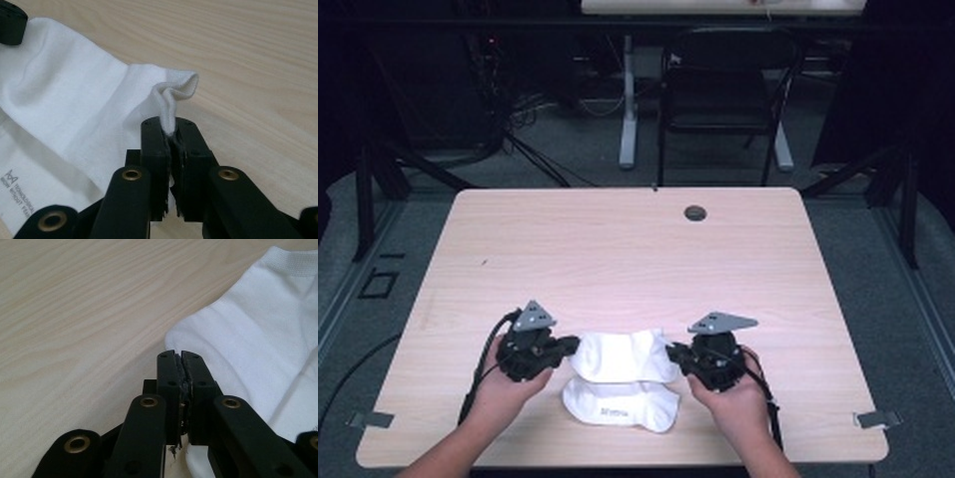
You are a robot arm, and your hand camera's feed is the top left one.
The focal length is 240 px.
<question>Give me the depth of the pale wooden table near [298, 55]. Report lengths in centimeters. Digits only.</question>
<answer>21.1</answer>
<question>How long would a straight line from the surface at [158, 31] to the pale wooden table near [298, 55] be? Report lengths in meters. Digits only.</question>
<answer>0.131</answer>
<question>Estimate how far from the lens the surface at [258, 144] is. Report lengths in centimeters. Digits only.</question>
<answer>17.2</answer>
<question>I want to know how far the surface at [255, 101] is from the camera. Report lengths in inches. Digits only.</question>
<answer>7.6</answer>
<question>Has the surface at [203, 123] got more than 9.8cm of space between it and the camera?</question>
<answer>yep</answer>
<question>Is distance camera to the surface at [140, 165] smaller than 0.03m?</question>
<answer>nope</answer>
